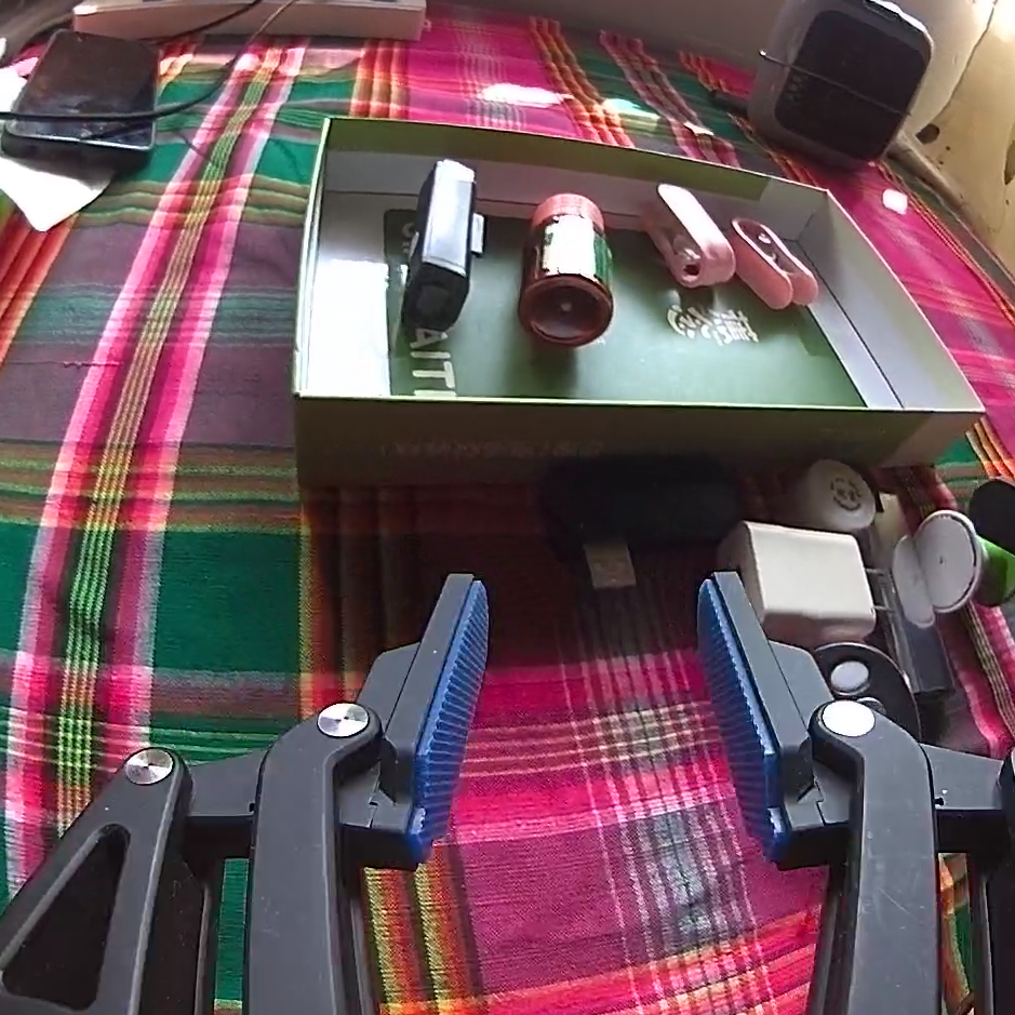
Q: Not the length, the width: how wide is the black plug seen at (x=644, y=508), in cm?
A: 2.6
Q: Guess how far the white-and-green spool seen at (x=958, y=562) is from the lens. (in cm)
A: 18.6
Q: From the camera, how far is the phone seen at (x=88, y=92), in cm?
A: 22.4
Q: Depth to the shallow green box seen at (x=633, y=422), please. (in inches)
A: 6.8
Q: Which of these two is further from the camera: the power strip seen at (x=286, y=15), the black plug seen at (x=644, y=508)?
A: power strip
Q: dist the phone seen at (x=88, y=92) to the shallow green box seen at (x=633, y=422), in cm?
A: 30.2
